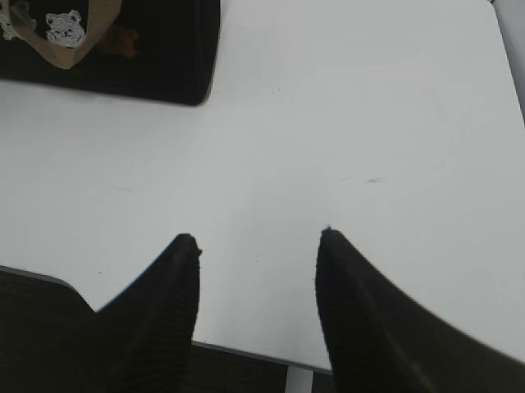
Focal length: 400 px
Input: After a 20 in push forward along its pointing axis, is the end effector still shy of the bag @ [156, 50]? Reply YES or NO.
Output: NO
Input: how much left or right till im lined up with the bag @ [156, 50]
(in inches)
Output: left: 3.6 in
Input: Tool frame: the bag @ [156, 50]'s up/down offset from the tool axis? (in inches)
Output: up: 1.2 in
